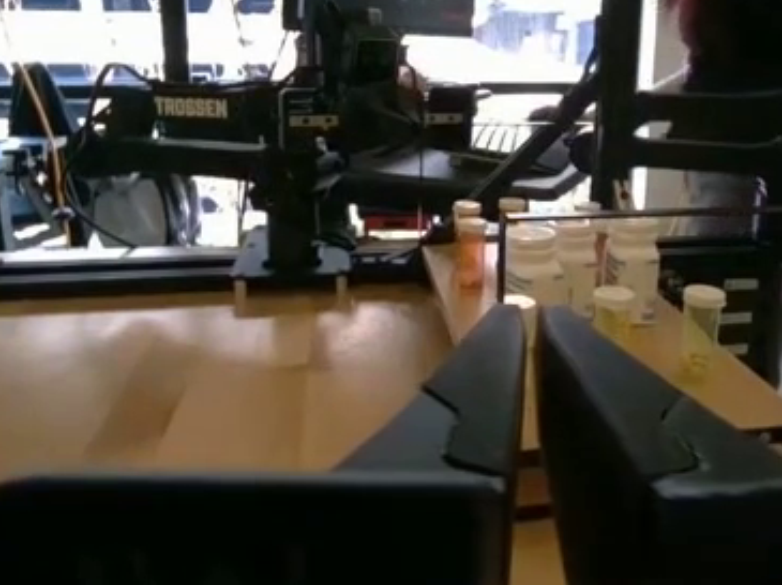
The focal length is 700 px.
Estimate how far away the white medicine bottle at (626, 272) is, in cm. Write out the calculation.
Actual span ≈ 4.2 cm
Edge pixels: (605, 272), (658, 272)
Span in the image = 658 − 605 = 53 px
Depth = focal length × actual span / span in the image = 700 × 4.2 / 53 = 55.5 cm
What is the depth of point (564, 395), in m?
0.083
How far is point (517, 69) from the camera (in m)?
3.424
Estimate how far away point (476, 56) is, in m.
3.395
